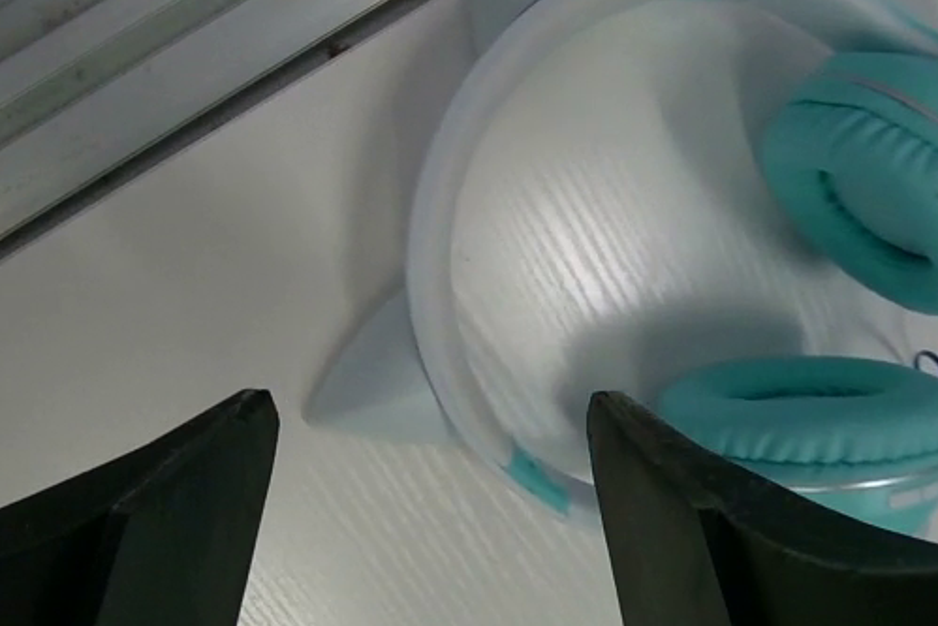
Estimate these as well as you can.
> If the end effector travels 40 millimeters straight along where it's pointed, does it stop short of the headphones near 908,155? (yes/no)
Yes.
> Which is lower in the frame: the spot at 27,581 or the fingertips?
The spot at 27,581.
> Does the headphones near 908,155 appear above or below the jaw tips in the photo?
Above.
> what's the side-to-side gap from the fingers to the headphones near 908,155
124 millimeters to the right.
